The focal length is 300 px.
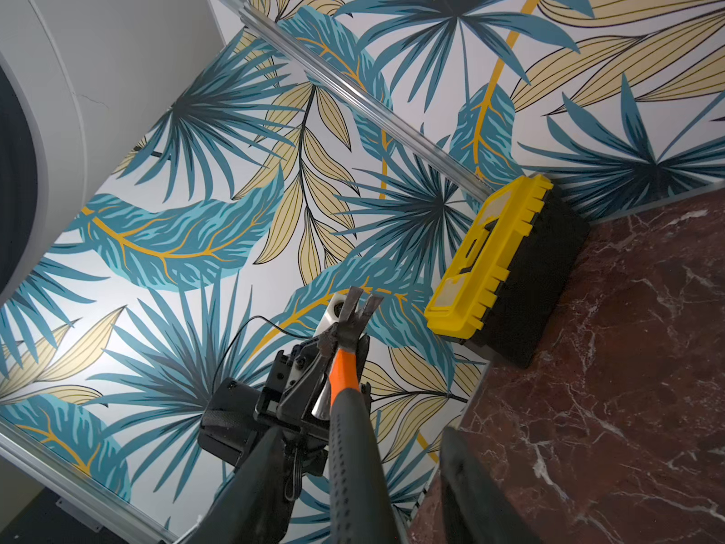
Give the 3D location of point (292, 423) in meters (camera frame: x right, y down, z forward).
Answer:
(-0.056, 0.113, 0.246)

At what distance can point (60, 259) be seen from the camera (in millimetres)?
643

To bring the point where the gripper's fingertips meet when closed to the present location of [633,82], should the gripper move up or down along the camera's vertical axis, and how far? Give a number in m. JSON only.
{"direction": "up", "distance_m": 0.304}

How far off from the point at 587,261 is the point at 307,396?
2.019 ft

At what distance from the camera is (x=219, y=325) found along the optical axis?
688mm

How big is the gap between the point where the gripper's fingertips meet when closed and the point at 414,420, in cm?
71.8

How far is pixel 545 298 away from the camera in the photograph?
0.602 m

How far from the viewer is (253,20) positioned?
2.460 feet

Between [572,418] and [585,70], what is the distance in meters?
0.484

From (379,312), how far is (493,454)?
34.9 cm

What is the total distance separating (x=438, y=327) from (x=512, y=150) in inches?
15.43

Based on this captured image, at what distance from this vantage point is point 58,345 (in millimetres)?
631

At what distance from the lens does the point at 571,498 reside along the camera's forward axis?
396 mm

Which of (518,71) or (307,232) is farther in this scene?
(307,232)

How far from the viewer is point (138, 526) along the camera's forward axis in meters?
0.614

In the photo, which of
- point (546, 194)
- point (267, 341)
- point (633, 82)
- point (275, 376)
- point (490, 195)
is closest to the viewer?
point (275, 376)

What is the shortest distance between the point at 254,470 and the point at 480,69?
2.192 ft

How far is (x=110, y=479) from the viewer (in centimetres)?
62.9

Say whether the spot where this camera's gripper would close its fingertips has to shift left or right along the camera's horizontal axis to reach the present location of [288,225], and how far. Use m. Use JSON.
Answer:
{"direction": "left", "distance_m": 0.178}

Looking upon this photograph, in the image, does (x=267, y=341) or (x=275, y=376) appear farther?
(x=267, y=341)

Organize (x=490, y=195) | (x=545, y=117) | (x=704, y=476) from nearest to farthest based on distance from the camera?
(x=704, y=476) < (x=545, y=117) < (x=490, y=195)

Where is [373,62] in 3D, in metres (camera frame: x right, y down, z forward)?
(0.025, -0.443, 0.689)

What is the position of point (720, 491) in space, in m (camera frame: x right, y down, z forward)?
(0.331, 0.189, 0.290)

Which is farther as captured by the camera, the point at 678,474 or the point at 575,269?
the point at 575,269

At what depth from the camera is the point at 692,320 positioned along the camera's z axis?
38.7 centimetres

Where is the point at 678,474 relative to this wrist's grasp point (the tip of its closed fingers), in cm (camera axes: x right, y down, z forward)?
(32.5, 14.4, 22.5)

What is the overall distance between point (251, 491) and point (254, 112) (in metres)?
0.830
